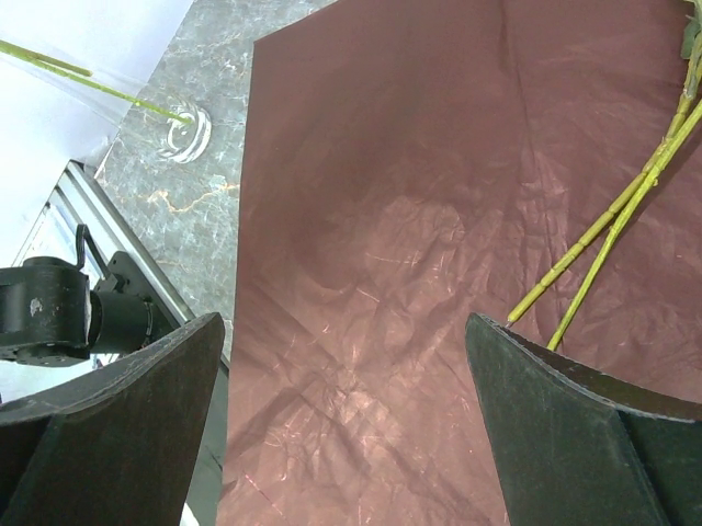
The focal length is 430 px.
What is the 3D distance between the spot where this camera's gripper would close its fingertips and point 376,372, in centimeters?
18.8

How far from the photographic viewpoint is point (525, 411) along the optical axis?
0.100m

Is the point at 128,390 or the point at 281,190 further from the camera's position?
the point at 281,190

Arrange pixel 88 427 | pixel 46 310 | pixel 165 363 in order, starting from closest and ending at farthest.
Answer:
pixel 88 427, pixel 165 363, pixel 46 310

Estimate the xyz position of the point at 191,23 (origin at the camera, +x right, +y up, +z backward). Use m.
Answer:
(-0.196, 0.299, -0.527)

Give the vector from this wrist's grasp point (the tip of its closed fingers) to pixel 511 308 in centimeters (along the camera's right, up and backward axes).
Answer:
(11.1, -0.9, -13.7)

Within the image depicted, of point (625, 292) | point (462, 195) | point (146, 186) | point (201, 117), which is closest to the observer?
point (625, 292)

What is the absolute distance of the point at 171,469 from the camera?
106 millimetres

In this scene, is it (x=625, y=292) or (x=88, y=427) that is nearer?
(x=88, y=427)

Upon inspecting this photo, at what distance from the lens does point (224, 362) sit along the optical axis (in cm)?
41.1

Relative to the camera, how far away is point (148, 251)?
1.616ft

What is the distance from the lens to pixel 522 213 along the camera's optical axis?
292 mm

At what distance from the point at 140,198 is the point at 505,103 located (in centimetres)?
42.1

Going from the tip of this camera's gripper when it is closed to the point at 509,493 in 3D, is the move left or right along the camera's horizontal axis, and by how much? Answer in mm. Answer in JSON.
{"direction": "right", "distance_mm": 44}

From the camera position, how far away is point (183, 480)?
11.4cm

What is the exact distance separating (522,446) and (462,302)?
204 mm

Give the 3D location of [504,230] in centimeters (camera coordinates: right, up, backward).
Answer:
(10.7, 2.3, -29.6)

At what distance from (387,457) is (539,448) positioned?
0.236 metres

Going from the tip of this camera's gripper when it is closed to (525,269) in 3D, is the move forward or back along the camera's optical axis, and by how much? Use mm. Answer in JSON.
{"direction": "forward", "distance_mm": 136}

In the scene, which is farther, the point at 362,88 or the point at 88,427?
the point at 362,88

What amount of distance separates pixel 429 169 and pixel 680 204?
160mm

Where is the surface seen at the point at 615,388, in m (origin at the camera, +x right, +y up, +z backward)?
(0.052, -0.024, -0.083)

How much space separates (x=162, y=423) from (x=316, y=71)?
14.76 inches

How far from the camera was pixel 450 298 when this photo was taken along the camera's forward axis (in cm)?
30.8

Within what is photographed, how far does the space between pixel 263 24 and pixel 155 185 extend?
0.221 meters

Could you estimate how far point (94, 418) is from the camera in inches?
2.94

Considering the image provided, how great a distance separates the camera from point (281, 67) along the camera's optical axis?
0.430m
